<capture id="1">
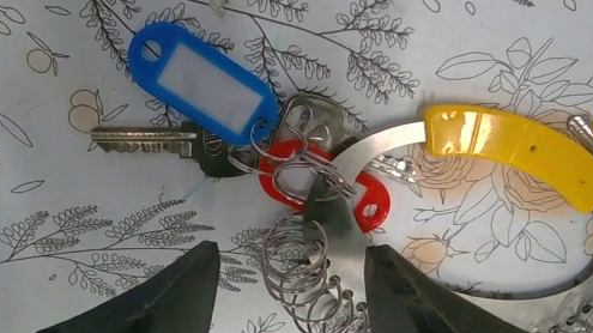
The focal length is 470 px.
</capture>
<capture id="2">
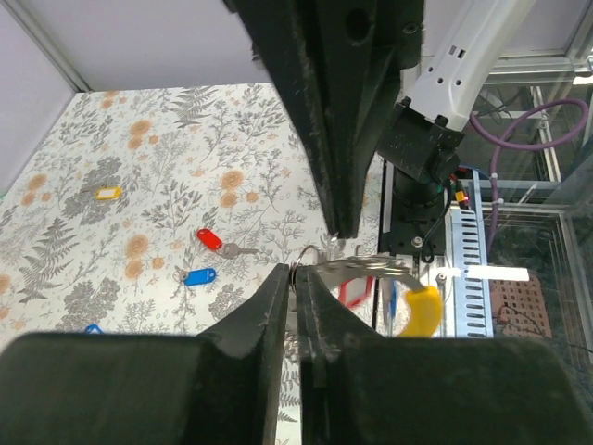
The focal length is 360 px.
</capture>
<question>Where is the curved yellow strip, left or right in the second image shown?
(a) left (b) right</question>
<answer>(b)</answer>
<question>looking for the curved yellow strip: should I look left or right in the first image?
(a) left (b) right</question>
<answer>(b)</answer>
